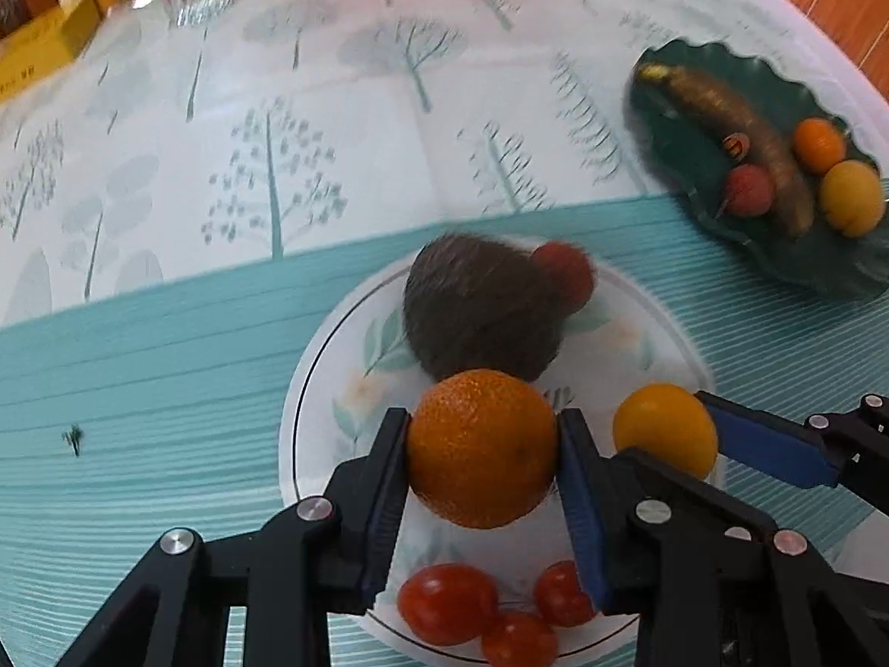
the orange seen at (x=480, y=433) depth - 0.098 m.
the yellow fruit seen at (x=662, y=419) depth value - 0.123 m.
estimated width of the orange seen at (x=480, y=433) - 0.035 m.
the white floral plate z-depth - 0.200 m.
